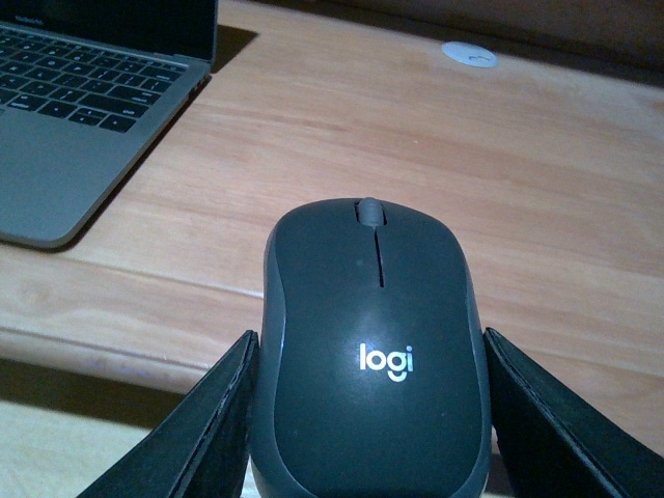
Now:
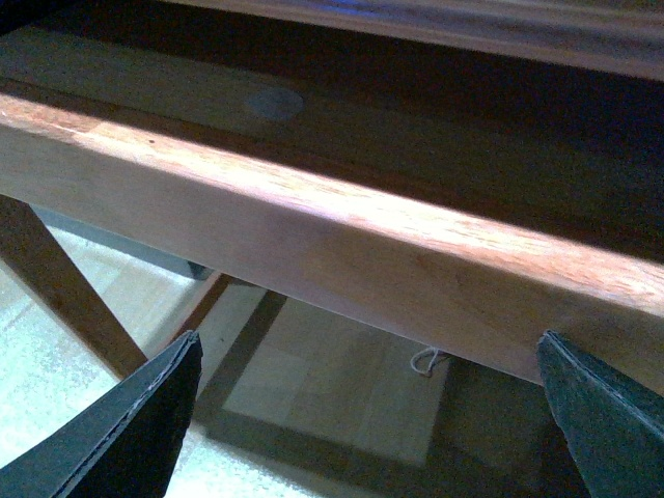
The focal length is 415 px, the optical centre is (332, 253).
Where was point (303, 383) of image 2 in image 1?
hidden
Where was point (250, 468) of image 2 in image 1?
out of view
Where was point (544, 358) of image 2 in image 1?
on the gripper
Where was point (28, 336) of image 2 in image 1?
out of view
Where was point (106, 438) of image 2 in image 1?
on the gripper
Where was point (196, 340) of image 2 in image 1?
on the gripper
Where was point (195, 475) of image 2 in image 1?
out of view
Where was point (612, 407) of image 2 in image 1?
on the gripper
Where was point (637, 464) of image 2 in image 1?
on the gripper
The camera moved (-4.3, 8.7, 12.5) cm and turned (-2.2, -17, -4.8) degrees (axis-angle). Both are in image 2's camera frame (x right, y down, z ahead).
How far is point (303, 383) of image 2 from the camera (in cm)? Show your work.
In image 1: hidden, so can't triangulate
Estimated depth ≈ 79.9 cm
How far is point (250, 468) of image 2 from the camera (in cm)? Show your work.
In image 1: out of view, so can't triangulate
Estimated depth ≈ 71.7 cm
